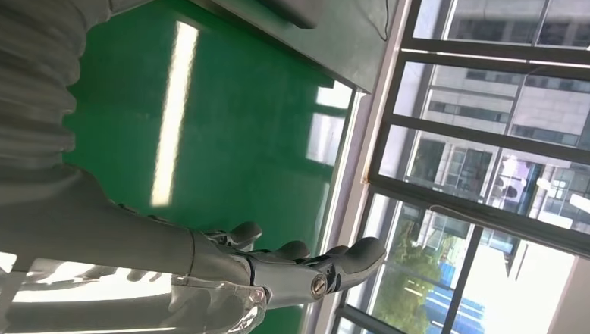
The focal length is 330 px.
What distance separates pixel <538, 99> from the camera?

About 2.19 meters.

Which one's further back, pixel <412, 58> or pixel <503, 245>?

Pixel <412, 58>.

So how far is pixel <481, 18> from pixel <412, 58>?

About 0.55 meters.

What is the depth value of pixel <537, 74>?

About 2.20 meters.

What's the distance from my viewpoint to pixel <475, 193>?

About 2.33 meters.

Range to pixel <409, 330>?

About 2.47 meters.

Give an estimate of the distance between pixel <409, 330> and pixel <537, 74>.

About 2.06 meters.

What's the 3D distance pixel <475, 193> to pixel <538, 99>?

About 0.76 meters.

